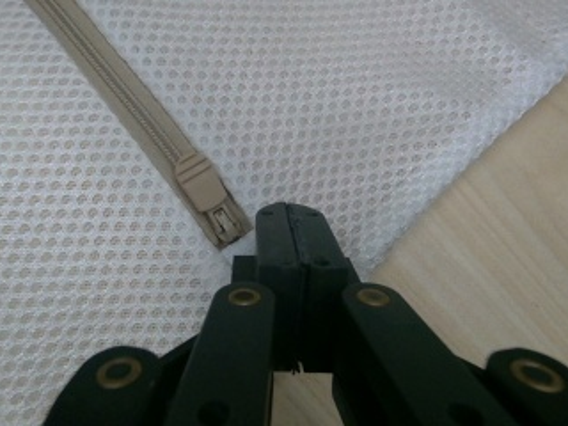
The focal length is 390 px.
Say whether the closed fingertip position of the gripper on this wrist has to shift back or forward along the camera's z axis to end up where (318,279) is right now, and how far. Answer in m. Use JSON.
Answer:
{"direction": "back", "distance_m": 0.044}

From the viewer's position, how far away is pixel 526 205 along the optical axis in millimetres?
128

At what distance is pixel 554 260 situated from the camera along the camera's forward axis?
0.13 m

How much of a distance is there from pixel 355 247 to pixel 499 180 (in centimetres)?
5.8

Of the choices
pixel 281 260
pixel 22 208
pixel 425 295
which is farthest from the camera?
pixel 425 295

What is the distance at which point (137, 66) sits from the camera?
117mm

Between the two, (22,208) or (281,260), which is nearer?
(281,260)

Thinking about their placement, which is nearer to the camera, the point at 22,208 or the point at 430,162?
the point at 22,208

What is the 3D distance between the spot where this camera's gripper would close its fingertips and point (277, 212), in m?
0.02

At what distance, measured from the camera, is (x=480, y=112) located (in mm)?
129

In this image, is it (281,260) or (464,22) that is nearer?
(281,260)

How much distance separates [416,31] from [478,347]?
102 millimetres

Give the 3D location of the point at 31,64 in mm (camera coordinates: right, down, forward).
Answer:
(-79, -47, 114)

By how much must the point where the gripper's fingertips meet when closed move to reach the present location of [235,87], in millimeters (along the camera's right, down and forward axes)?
(-15, -46, 8)

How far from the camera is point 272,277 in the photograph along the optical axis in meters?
0.07

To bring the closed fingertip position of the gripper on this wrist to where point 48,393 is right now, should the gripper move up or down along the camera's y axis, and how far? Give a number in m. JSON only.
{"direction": "down", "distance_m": 0.039}

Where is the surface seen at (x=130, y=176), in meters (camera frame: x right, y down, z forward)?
(-0.046, -0.011, 0.112)

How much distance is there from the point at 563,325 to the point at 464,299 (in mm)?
32

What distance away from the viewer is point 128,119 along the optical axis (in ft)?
0.38

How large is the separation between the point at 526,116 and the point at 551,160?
0.02m

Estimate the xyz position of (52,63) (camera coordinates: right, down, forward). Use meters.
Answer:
(-0.073, -0.047, 0.115)

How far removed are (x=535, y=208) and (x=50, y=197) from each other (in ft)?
0.47

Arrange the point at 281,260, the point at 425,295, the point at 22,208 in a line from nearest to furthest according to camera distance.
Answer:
the point at 281,260 → the point at 22,208 → the point at 425,295

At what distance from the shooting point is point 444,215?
4.85 inches

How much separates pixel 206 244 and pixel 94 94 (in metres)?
0.06

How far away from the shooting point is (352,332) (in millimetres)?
62

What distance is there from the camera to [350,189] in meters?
0.11
